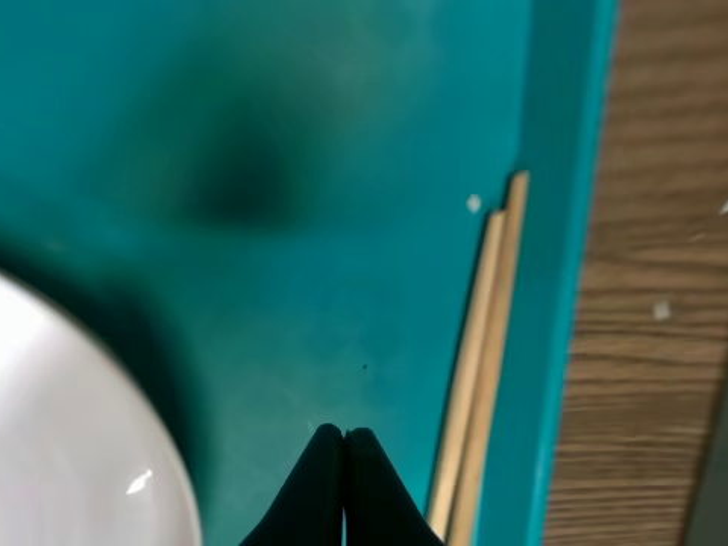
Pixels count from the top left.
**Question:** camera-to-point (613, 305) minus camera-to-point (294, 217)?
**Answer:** 1.2 in

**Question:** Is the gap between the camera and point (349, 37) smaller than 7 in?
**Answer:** yep

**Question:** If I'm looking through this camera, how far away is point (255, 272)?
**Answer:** 5.5 in

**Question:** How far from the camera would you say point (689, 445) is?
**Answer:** 7.5 in

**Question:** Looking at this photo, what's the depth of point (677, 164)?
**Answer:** 6.2 in

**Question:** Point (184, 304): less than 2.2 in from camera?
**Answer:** nope

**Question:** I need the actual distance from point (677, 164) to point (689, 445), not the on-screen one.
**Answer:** 4.2 in

